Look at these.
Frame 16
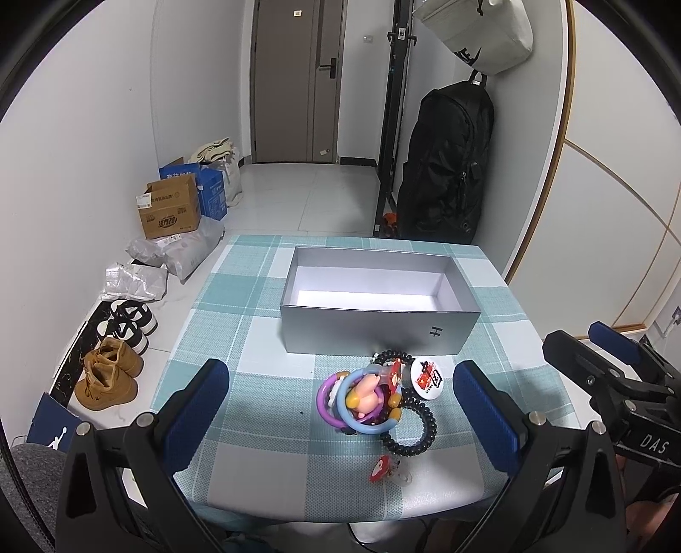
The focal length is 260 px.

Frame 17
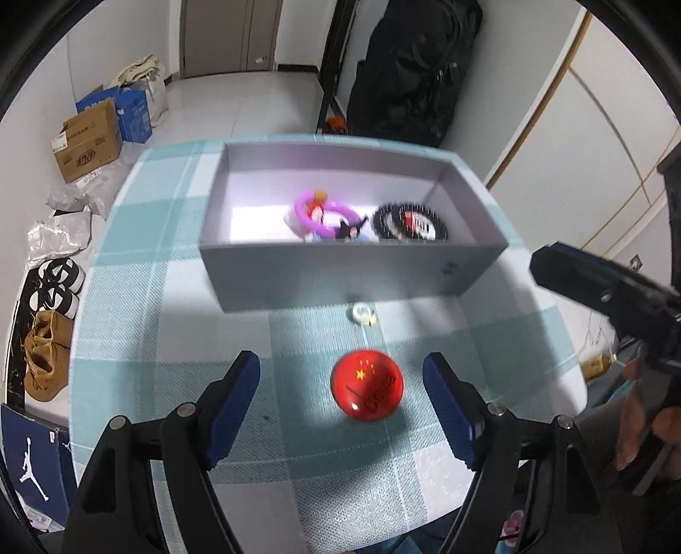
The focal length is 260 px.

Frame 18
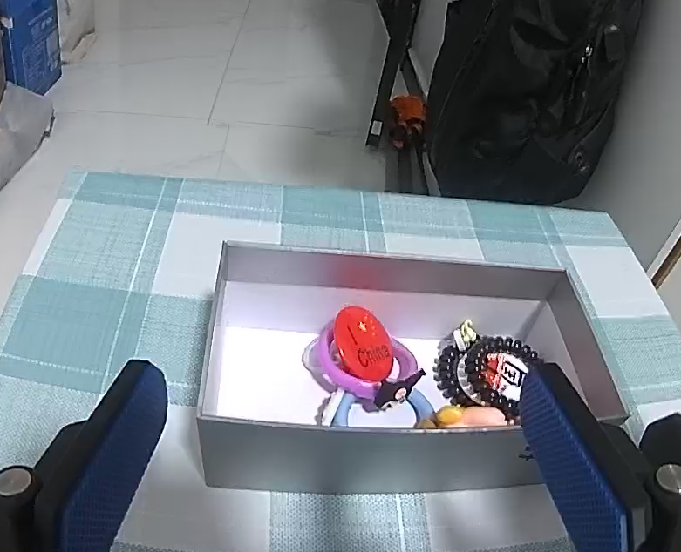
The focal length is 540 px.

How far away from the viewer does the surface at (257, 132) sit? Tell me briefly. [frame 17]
Somewhere near 1.008 m.
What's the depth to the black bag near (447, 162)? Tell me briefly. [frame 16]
The depth is 0.464 m.
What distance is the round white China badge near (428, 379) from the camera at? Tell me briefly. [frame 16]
0.217 m from the camera.
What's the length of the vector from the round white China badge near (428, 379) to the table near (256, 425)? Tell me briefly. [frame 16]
Somewhere around 0.155 m.
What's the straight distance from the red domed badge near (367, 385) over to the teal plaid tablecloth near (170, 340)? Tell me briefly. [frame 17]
About 0.121 m, straight-line.
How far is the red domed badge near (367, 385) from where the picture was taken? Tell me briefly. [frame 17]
It's about 0.140 m away.
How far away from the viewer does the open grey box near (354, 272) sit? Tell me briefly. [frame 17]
0.139 m from the camera.
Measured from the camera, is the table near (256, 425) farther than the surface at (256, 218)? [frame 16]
nope
